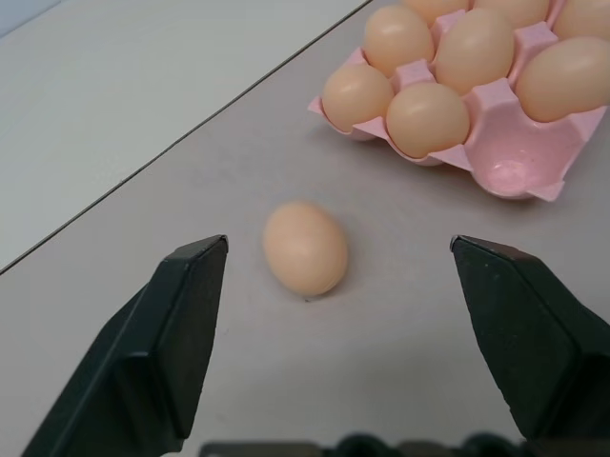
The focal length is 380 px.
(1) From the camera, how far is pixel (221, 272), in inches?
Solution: 3.8
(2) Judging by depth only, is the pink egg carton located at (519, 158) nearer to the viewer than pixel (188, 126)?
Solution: yep
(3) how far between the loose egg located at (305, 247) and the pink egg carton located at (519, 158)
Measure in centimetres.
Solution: 11.7
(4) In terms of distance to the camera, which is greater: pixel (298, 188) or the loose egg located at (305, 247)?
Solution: pixel (298, 188)
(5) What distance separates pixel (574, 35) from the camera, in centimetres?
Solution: 18.9
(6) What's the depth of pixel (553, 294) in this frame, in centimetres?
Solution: 6.8
